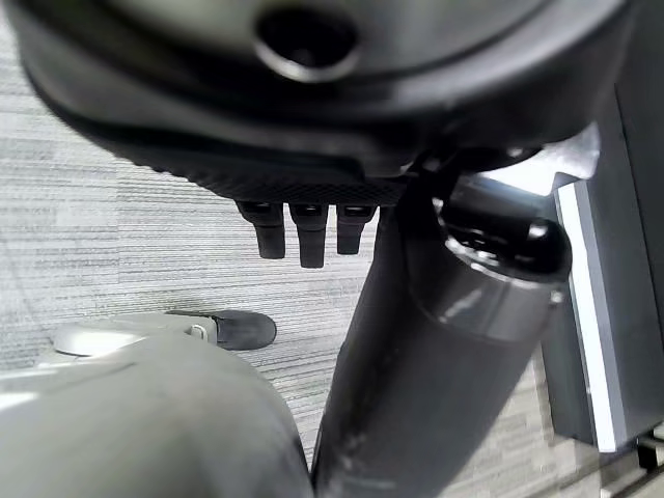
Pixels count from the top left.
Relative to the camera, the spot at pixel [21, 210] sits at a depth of 47.8 centimetres.
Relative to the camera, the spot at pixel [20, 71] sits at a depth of 49.0 centimetres.
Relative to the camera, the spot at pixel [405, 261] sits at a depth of 7.0 centimetres.
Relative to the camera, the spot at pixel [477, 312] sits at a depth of 6.5 centimetres.
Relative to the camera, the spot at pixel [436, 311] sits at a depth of 6.7 centimetres.
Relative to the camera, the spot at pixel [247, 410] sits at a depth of 13.6 centimetres.
